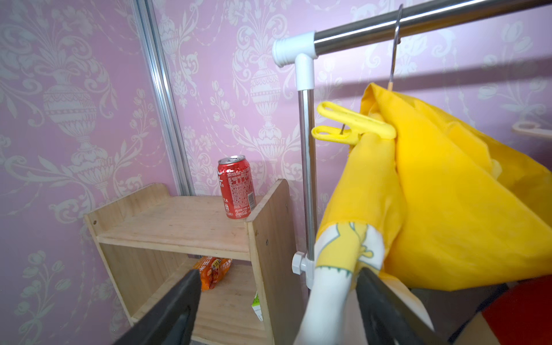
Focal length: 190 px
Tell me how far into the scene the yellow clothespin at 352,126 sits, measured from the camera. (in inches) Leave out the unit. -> 5.9
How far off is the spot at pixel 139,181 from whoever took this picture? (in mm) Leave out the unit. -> 533
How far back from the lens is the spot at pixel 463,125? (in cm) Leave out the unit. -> 14.2
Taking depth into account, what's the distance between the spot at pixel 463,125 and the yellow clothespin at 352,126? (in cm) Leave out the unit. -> 7.9
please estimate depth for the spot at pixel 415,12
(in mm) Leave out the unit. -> 170
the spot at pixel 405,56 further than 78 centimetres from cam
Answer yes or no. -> No
